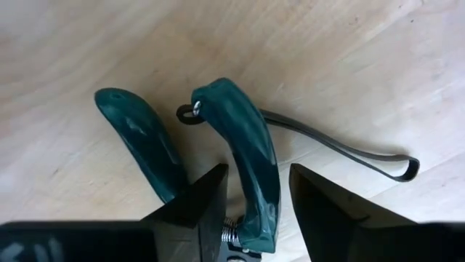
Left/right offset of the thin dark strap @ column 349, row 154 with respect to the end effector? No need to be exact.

right: 40 mm

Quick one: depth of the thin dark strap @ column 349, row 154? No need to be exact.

102 mm

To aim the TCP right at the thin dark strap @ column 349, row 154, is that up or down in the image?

up

